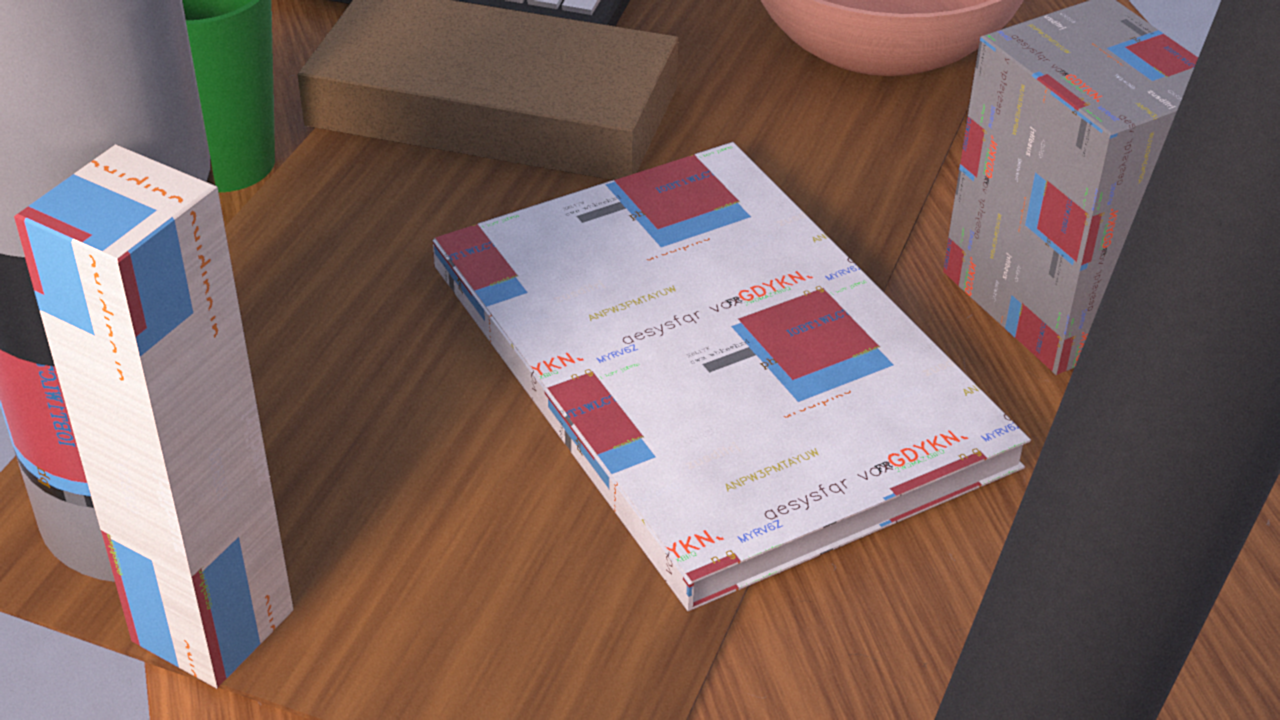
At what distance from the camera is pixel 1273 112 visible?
303 mm

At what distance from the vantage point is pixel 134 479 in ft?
1.907

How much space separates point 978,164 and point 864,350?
9.4 centimetres

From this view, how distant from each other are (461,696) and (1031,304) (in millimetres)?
297

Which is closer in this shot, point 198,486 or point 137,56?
point 137,56

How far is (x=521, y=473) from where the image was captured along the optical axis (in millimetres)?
721

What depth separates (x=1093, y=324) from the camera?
35.7 cm

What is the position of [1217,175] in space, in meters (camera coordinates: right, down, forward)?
(0.100, -0.032, 0.315)

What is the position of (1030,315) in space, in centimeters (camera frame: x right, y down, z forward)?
(16.5, -1.9, 77.2)

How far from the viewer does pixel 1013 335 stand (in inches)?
31.01

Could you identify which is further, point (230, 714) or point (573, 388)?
point (573, 388)

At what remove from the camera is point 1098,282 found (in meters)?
0.744

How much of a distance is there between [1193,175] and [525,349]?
45.6 cm

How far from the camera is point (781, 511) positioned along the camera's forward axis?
68.5 centimetres

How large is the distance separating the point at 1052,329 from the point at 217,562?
35.7 centimetres

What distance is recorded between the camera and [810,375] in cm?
74.1

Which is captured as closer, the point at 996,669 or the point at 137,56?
the point at 996,669
